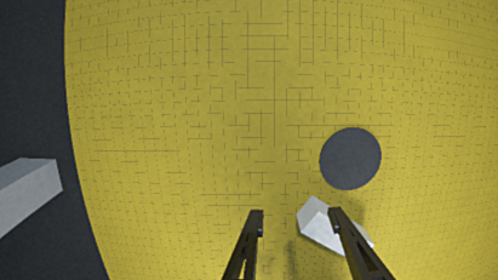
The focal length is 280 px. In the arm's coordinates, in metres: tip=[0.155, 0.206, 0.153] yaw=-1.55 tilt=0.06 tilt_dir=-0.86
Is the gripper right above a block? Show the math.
Block: pixel (320, 224)
Going straight down, the gripper lands at: (274, 125)
Gap right in the picture: about 0.053 m
Gap up in the picture: about -0.116 m
Picture right, in the arm's axes = (cos(yaw), sin(yaw)) = (cos(-1.55), sin(-1.55)) = (0.021, -1.000)
Picture up, in the arm's axes = (-sin(yaw), cos(yaw)) = (1.000, 0.021)
Move = gap right * picture right + gap up * picture up = 0.053 * (0.021, -1.000) + (-0.116) * (1.000, 0.021) = (-0.115, -0.055) m
Target = tip + move = (0.155, 0.206) + (-0.115, -0.055) = (0.040, 0.151) m
Distance to move = sqrt((-0.115)^2 + (-0.055)^2) = 0.127 m
Lined up (within 0.02 m)? 0.127 >= 0.02, so no
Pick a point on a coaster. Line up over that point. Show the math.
Coaster: pixel (350, 157)
Going straight down, the gripper lands at: (274, 125)
Gap right in the picture: about 0.099 m
Gap up in the picture: about -0.045 m
Picture right, in the arm's axes = (cos(yaw), sin(yaw)) = (cos(-1.55), sin(-1.55)) = (0.021, -1.000)
Picture up, in the arm's axes = (-sin(yaw), cos(yaw)) = (1.000, 0.021)
Move = gap right * picture right + gap up * picture up = 0.099 * (0.021, -1.000) + (-0.045) * (1.000, 0.021) = (-0.043, -0.100) m
Target = tip + move = (0.155, 0.206) + (-0.043, -0.100) = (0.112, 0.106) m
Distance to move = sqrt((-0.043)^2 + (-0.100)^2) = 0.109 m
Already lined up (within 0.02 m)? 0.109 >= 0.02, so no
